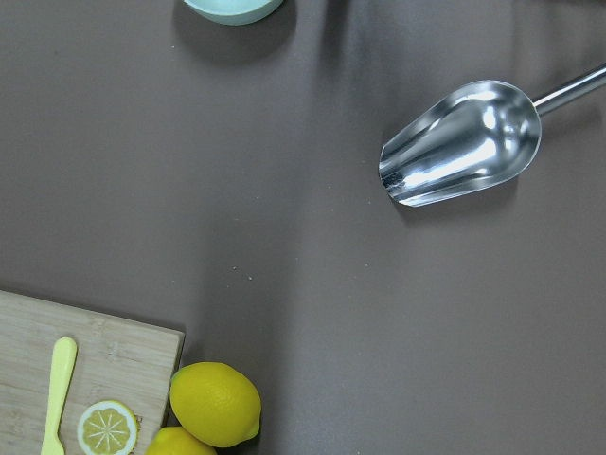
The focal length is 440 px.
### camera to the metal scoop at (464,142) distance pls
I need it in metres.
The metal scoop at (464,142) sits about 0.417 metres away.

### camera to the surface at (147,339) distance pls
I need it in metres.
The surface at (147,339) sits about 0.427 metres away.

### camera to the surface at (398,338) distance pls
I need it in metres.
The surface at (398,338) sits about 0.429 metres away.

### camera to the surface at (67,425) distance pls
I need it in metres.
The surface at (67,425) sits about 0.425 metres away.

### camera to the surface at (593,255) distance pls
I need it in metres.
The surface at (593,255) sits about 0.424 metres away.

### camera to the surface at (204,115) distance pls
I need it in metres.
The surface at (204,115) sits about 0.461 metres away.

